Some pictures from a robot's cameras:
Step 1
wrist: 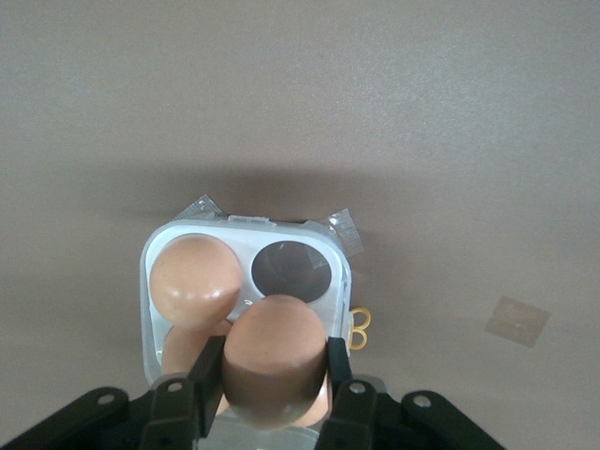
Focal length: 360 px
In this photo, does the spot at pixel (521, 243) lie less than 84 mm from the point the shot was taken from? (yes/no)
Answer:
no
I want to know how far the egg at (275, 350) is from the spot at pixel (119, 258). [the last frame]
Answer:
about 130 mm
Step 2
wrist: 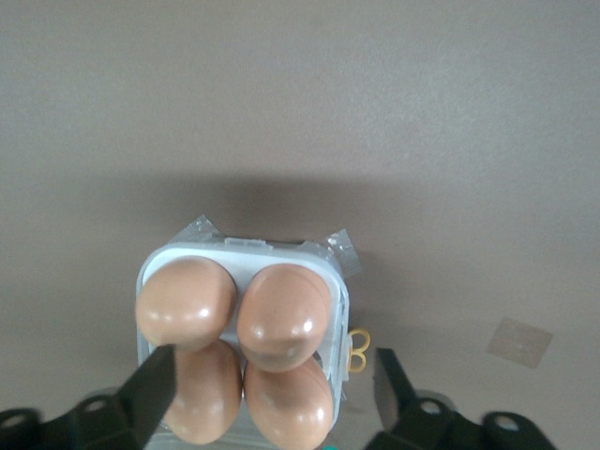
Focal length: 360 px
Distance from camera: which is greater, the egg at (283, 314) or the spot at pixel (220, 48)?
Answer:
the spot at pixel (220, 48)
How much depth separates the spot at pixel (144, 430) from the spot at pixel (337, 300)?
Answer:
about 53 mm
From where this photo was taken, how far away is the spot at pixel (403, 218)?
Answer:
about 192 mm
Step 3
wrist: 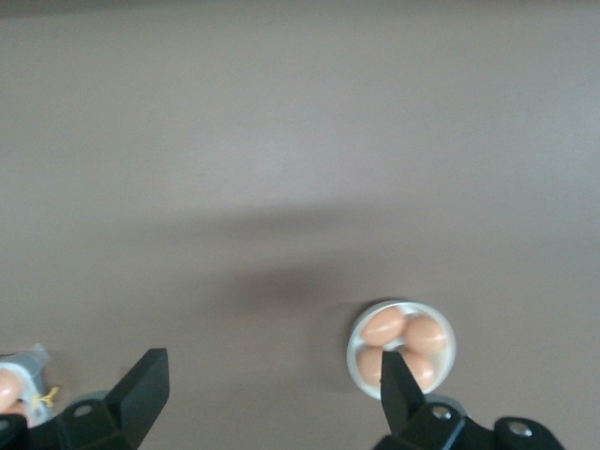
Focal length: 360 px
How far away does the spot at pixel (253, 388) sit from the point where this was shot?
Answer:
about 451 mm
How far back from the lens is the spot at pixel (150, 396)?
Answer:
about 132 mm
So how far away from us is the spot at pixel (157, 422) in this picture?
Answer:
about 449 mm
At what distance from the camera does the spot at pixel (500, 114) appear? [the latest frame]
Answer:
about 435 mm
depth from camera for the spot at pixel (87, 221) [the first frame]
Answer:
about 214 mm
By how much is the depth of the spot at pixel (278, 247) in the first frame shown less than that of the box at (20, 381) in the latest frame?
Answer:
232 mm
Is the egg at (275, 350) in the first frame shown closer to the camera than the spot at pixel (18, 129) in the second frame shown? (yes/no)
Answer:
yes
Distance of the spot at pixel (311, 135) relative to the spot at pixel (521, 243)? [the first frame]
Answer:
about 126 mm
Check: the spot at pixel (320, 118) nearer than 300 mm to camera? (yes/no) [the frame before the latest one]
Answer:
yes
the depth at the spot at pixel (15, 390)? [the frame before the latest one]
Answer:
about 238 mm
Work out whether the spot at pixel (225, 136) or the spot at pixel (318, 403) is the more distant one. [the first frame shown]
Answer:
the spot at pixel (225, 136)
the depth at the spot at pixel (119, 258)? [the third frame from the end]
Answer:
about 217 mm
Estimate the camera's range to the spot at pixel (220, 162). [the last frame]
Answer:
about 423 mm
